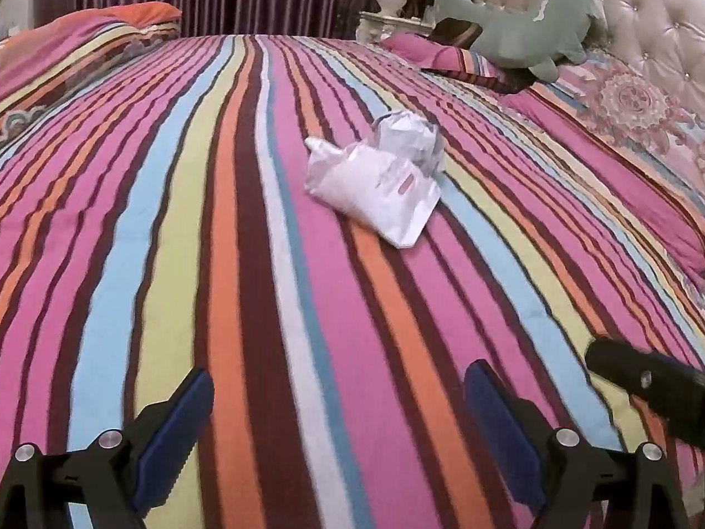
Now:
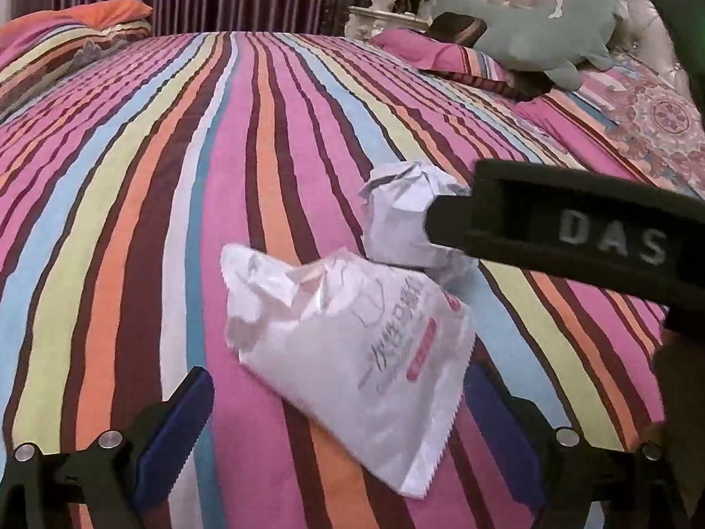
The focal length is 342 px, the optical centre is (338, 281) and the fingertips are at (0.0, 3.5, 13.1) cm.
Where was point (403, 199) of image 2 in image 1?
[397, 124]
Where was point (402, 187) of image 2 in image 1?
[396, 119]
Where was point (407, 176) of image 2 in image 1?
[398, 114]
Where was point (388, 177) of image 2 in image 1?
[388, 115]
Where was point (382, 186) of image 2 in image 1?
[385, 119]
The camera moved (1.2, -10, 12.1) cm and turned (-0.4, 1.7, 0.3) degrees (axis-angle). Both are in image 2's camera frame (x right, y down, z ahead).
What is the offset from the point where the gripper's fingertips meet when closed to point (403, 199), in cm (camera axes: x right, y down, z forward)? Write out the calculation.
Match in image 1: (397, 124)
Lens distortion: too large to triangulate
Depth by eye ≈ 14.9 cm
Right of the camera = (x - centre x) · depth / focal length = (403 - 338) · 14.9 / 342 = 2.8 cm
Down from the camera = (y - centre y) · depth / focal length = (199 - 281) · 14.9 / 342 = -3.6 cm
From the fingertips = (right, down, depth) - fingertips = (2.8, -3.6, 14.9) - (0.0, 3.5, 13.1) = (2.8, -7.1, 1.8) cm
Between the fingers? no
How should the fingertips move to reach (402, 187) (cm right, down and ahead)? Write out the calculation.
Match in image 1: (396, 119)
Lens distortion: too large to triangulate
Depth by eye ≈ 15.1 cm
Right of the camera ≈ 3.0 cm
Down from the camera ≈ -4.3 cm
From the fingertips = (right, down, depth) - fingertips = (3.0, -4.3, 15.1) - (0.0, 3.5, 13.1) = (3.0, -7.8, 2.0) cm
Between the fingers? no
